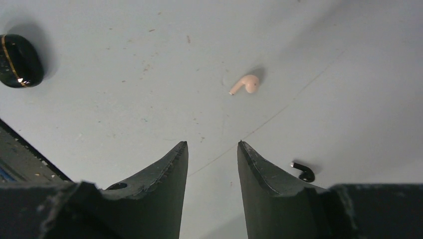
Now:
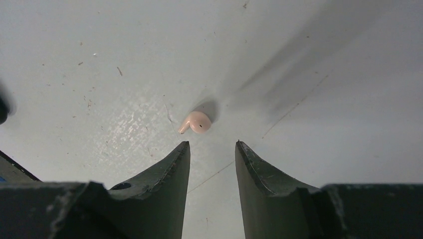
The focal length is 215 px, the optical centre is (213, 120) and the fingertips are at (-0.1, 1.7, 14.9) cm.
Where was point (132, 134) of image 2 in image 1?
[181, 97]
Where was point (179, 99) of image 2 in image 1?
[236, 65]
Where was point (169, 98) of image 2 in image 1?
[226, 65]
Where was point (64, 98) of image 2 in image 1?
[120, 62]
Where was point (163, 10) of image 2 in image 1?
out of view
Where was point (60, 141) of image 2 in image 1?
[96, 108]
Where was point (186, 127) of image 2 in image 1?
[239, 87]
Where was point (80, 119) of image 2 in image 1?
[130, 84]
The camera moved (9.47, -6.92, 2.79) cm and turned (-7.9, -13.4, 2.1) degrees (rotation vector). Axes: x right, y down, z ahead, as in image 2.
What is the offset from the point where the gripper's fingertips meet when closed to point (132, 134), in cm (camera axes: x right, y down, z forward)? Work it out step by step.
Same point in image 1: (181, 97)
Lens distortion: small
With the camera's turn undone = (181, 97) rotated by (7.9, 13.4, -2.1) degrees = (230, 67)
Parallax in x = 230 - 132 = 98 px
Pixels from centre = 230 - 213 = 17 px
Depth = (focal length * move right - pixels from centre * move ahead) / parallax = (215 * 9.47 - 17 * 2.79) / 98 = (2036.05 - 47.43) / 98 = 1988.62 / 98 = 20.3 cm
Right of the camera = (x - centre x) * depth / focal length = (132 - 213) * 20.3 / 215 = -7.6 cm
Down from the camera = (y - centre y) * depth / focal length = (134 - 120) * 20.3 / 215 = 1.3 cm
Offset = (right, down, depth) - fingertips = (-7.6, 1.3, 20.3) - (-0.1, 1.7, 14.9) = (-7.5, -0.4, 5.4) cm
Is that point where the fingertips would close? no
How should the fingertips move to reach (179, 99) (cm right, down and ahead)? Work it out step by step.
Same point in image 1: (236, 65)
Lens distortion: small
With the camera's turn undone = (236, 65) rotated by (7.9, 13.4, -2.1) degrees = (289, 26)
Parallax in x = 289 - 179 = 110 px
Pixels from centre = 289 - 213 = 76 px
Depth = (focal length * move right - pixels from centre * move ahead) / parallax = (215 * 9.47 - 76 * 2.79) / 110 = (2036.05 - 212.04) / 110 = 1824.01 / 110 = 16.6 cm
Right of the camera = (x - centre x) * depth / focal length = (179 - 213) * 16.6 / 215 = -2.6 cm
Down from the camera = (y - centre y) * depth / focal length = (99 - 120) * 16.6 / 215 = -1.6 cm
Offset = (right, down, depth) - fingertips = (-2.6, -1.6, 16.6) - (-0.1, 1.7, 14.9) = (-2.5, -3.3, 1.7) cm
Is that point where the fingertips would close? no
